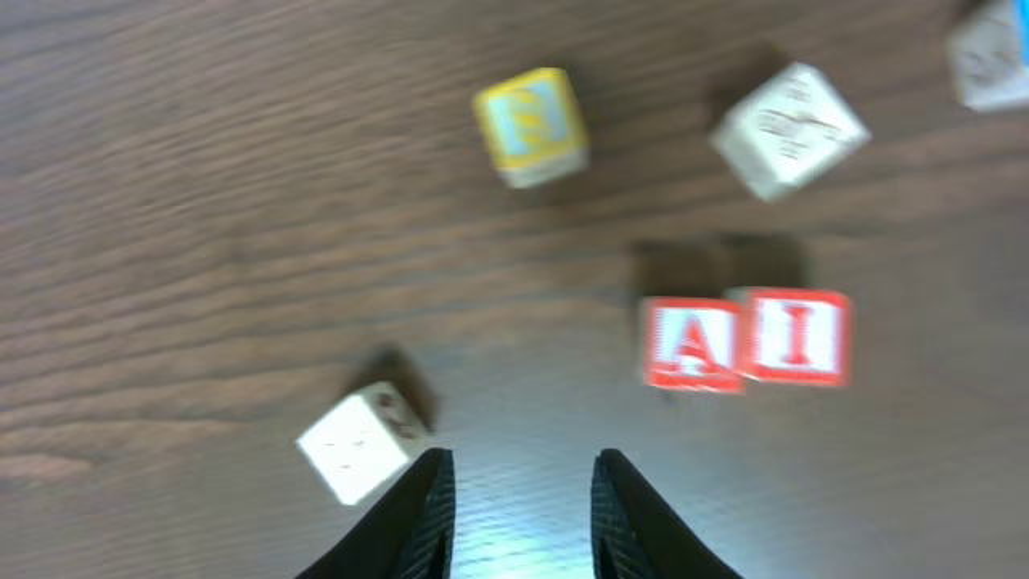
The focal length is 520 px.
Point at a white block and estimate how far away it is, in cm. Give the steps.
Position in the image: (365, 439)
Opposite edges: (320, 473), (409, 406)
Apparent size = sqrt((409 - 320)^2 + (473 - 406)^2) = 111 px
Physical size: about 4.0 cm
Distance = focal length * physical size / apparent size = 520 * 4.0 / 111 = 18.7 cm
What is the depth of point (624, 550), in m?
0.069
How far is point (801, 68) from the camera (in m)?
0.171
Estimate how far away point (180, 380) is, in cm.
23.0
